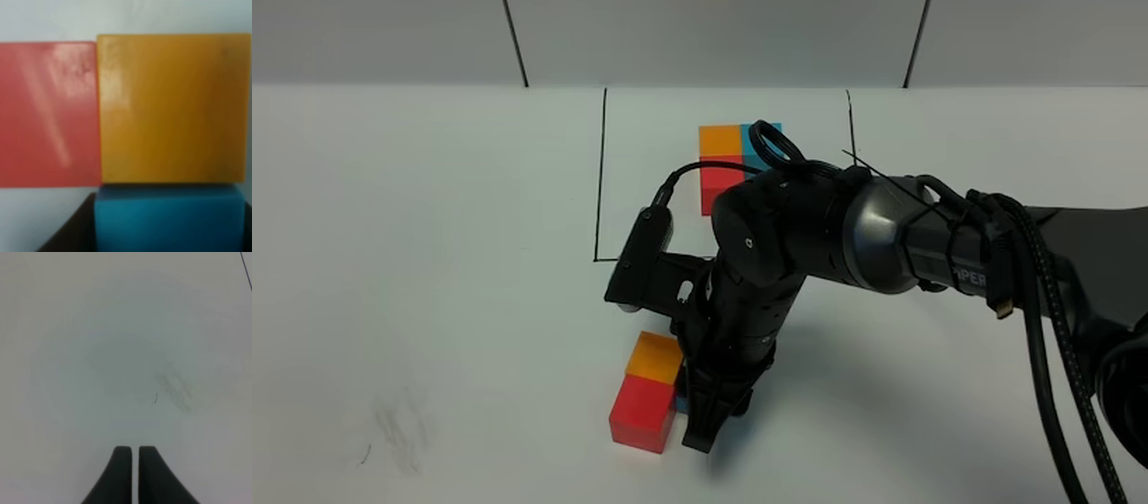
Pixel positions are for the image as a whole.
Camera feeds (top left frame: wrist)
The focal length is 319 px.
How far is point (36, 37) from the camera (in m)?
0.12
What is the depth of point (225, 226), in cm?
9.5
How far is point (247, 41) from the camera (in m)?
0.09
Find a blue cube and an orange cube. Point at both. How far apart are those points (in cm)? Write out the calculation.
Blue cube: pixel (169, 218), depth: about 9.4 cm
Orange cube: pixel (173, 107), depth: about 9.0 cm
Difference across the image: about 3.2 cm
Depth difference = 9.4 - 9.0 = 0.4 cm
Distance = sqrt(difference across the image^2 + depth difference^2) = sqrt(3.2^2 + 0.4^2) = 3.2 cm
